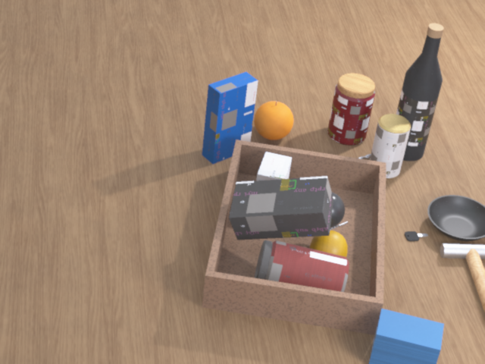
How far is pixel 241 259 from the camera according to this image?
1.841 m

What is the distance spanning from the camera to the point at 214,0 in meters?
2.617

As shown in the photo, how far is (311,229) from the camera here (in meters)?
1.770

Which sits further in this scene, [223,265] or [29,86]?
[29,86]

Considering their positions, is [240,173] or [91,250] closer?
[91,250]

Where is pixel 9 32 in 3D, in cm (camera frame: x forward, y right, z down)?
(239.0, -54.9, -35.1)

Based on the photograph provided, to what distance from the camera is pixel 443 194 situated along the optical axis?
2060 millimetres

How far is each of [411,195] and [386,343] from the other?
1.605 feet

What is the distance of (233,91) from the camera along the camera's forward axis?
6.496 ft

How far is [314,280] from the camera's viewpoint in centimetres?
172.2

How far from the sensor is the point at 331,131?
2.161 metres

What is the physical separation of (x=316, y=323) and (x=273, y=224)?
0.615 ft

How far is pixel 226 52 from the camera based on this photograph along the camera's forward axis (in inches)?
95.15

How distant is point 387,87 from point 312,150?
334 millimetres

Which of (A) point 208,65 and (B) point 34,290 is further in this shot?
(A) point 208,65

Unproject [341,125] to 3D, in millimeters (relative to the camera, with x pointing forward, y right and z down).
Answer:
(2132, 208, -119)

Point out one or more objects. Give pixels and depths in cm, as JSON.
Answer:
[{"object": "box", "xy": [282, 208], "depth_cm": 176.3}, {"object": "jar", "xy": [301, 266], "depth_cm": 172.1}]
